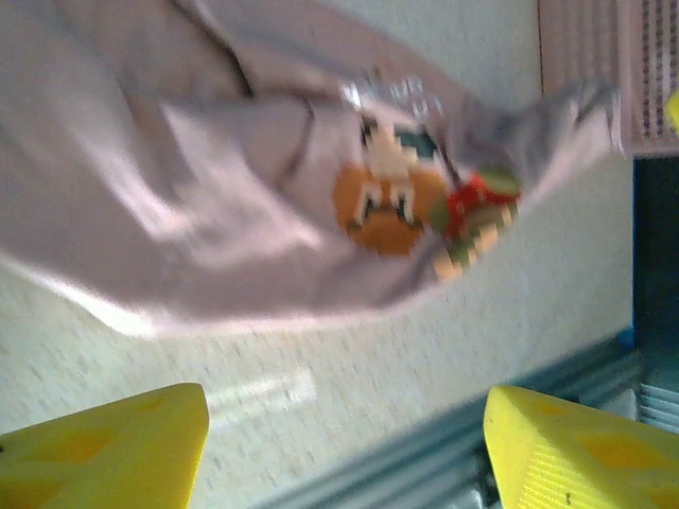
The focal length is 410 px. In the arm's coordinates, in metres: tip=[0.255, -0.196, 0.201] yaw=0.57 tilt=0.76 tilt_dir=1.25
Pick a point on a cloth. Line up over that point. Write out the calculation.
Cloth: pixel (231, 164)
Going straight down, the gripper lands at: (169, 311)
Offset right in the picture ≈ 0.026 m
Offset up in the picture ≈ 0.078 m
Picture right, in the arm's axes = (cos(yaw), sin(yaw)) = (cos(0.57), sin(0.57)) = (0.842, 0.540)
Picture up, in the arm's axes = (-sin(yaw), cos(yaw)) = (-0.540, 0.842)
Move = offset right × picture right + offset up × picture up = 0.026 × (0.842, 0.540) + 0.078 × (-0.540, 0.842) = (-0.020, 0.080) m
Goal = tip + move = (0.255, -0.196) + (-0.020, 0.080) = (0.235, -0.116) m
Distance to move = √((-0.020)² + 0.080²) = 0.082 m
Already lined up (within 0.02 m)? 0.082 ≥ 0.02, so no
